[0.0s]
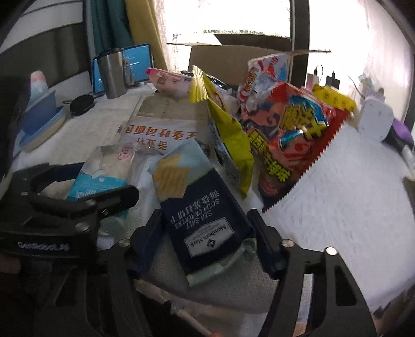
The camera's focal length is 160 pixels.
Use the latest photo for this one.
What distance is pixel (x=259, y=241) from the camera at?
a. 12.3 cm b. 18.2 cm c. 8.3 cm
c
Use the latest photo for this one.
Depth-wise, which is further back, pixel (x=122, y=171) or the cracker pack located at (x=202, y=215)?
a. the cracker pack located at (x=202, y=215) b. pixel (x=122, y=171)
b
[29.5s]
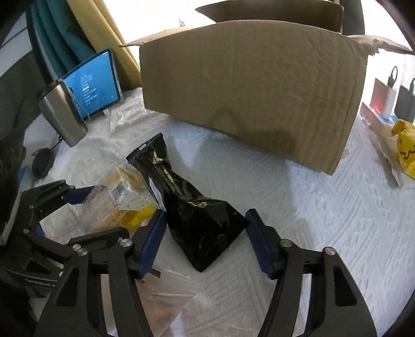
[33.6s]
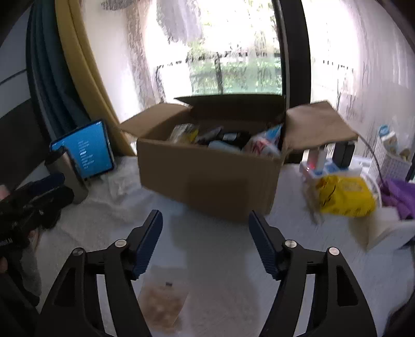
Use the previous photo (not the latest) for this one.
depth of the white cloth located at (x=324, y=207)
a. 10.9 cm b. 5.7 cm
a
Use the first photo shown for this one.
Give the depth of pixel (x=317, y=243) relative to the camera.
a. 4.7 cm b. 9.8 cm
b
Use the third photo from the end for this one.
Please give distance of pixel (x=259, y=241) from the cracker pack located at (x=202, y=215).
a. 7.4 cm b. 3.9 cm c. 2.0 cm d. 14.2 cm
b
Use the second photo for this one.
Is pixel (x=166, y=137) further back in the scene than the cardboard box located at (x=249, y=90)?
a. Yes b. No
a
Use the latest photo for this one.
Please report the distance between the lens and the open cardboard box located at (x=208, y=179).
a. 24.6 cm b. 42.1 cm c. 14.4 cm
a
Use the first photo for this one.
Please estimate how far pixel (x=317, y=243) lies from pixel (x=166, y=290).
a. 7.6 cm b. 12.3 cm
b
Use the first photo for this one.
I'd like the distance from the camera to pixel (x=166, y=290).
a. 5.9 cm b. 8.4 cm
b
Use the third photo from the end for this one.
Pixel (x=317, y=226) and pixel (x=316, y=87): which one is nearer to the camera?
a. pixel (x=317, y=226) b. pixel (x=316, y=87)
a
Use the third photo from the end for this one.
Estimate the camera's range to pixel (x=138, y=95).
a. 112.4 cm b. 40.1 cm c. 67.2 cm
b
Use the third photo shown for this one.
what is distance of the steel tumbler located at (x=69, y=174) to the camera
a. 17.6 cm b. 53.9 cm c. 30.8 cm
c
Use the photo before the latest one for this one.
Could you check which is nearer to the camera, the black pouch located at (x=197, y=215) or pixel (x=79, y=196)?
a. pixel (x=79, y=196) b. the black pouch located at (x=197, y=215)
b
